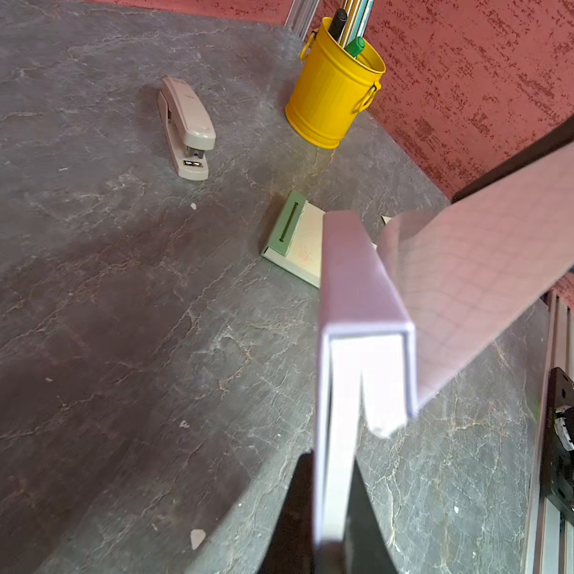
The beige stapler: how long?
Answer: Roughly 3.8 in at its longest.
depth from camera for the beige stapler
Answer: 11.5 in.
